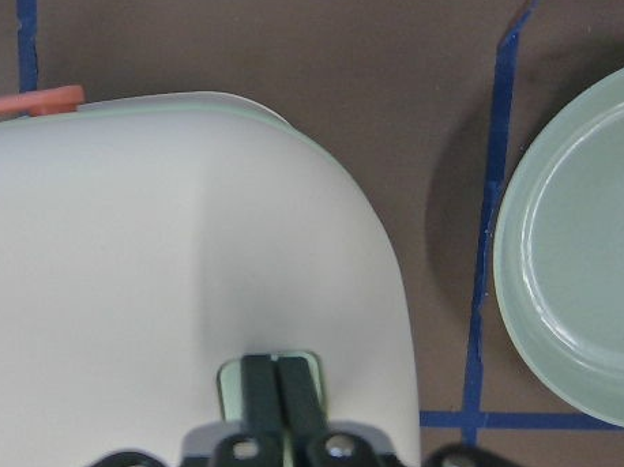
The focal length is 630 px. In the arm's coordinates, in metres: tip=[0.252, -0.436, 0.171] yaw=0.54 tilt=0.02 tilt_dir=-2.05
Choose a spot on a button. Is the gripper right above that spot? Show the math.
Button: at (233, 387)
Going straight down, the gripper lands at: (252, 232)
Offset right in the image ≈ -0.009 m
Offset up in the image ≈ 0.004 m
Image right, in the arm's axes = (cos(yaw), sin(yaw)) = (cos(0.54), sin(0.54)) = (0.858, 0.514)
Image up, in the arm's axes = (-sin(yaw), cos(yaw)) = (-0.514, 0.858)
Move = offset right × image right + offset up × image up = -0.009 × (0.858, 0.514) + 0.004 × (-0.514, 0.858) = (-0.010, -0.001) m
Goal = tip + move = (0.252, -0.436) + (-0.010, -0.001) = (0.242, -0.437) m
Distance to move = √((-0.010)² + (-0.001)²) = 0.010 m
Lined up (within 0.02 m)? 0.010 < 0.02, so yes
